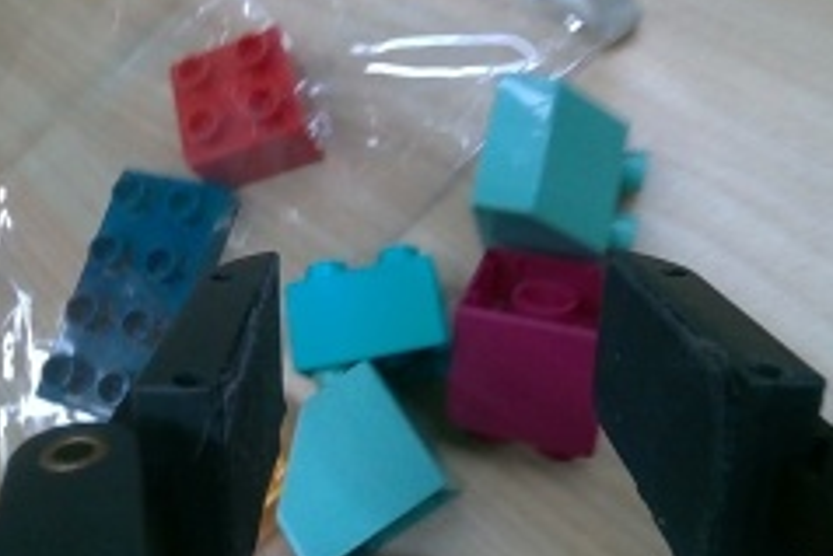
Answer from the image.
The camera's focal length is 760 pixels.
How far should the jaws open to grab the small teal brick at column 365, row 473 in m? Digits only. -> 0.030
